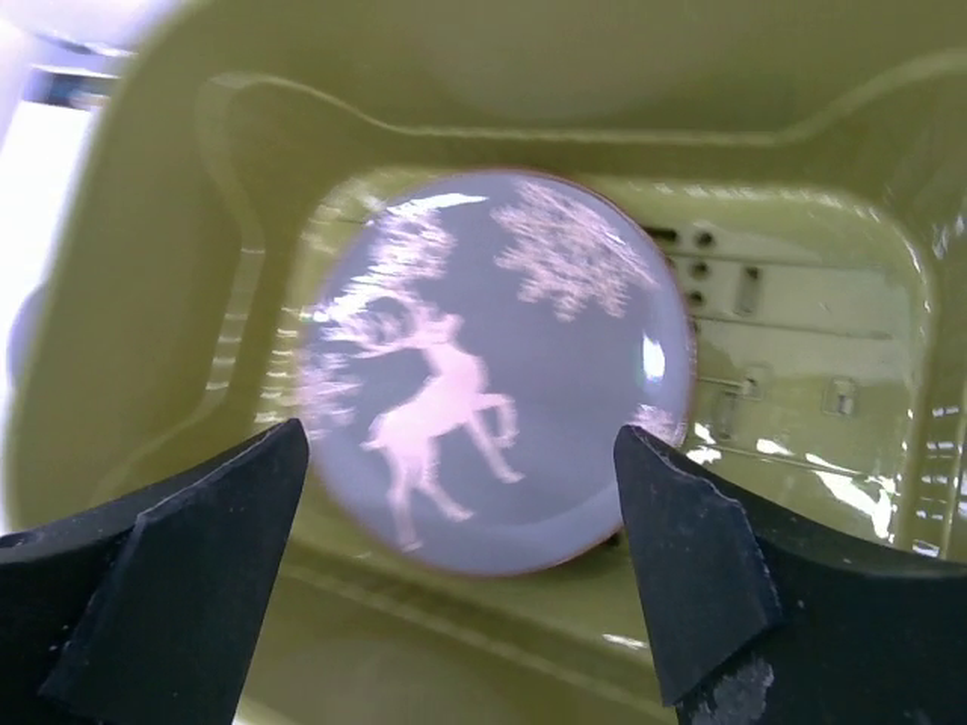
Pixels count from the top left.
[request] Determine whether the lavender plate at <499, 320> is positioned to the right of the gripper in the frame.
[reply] Yep.
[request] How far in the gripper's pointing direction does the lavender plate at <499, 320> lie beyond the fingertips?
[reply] Approximately 12.7 cm.
